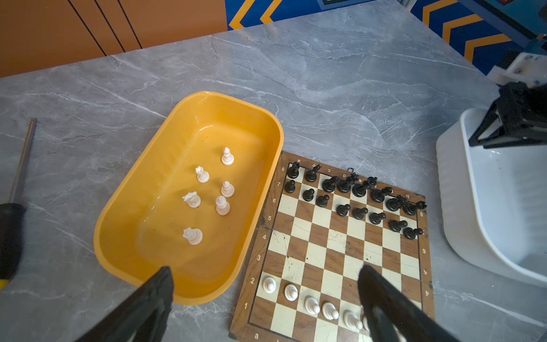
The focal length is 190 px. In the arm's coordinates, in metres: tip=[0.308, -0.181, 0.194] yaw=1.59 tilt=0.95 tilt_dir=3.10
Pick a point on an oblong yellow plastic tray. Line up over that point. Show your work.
Oblong yellow plastic tray: pixel (124, 213)
Going straight down, the gripper lands at: (253, 276)
Offset right in the picture: about -0.160 m
Offset up in the picture: about 0.065 m
Picture right, in the arm's axes = (cos(yaw), sin(yaw)) = (cos(1.59), sin(1.59)) = (-0.019, 1.000)
Picture up, in the arm's axes = (-sin(yaw), cos(yaw)) = (-1.000, -0.019)
Move = offset right * picture right + offset up * picture up = -0.160 * (-0.019, 1.000) + 0.065 * (-1.000, -0.019) = (-0.062, -0.161) m
Goal = tip + move = (0.308, -0.181) + (-0.062, -0.161) = (0.246, -0.342) m
Distance to move = sqrt((-0.062)^2 + (-0.161)^2) = 0.173 m
Lined up before the move (within 0.02 m)? 0.173 >= 0.02, so no
